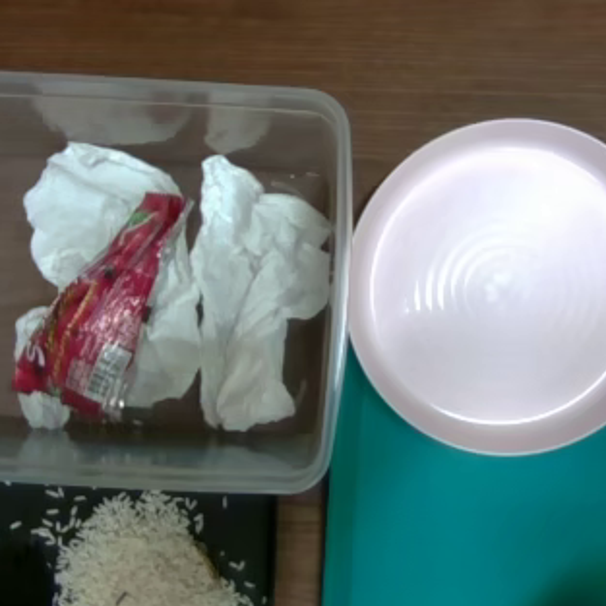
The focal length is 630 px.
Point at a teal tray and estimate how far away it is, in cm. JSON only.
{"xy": [492, 552], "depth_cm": 38.0}
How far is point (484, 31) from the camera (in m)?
0.38
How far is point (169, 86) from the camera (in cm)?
28.8
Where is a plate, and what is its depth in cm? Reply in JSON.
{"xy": [514, 273], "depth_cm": 37.1}
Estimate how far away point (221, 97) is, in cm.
28.7
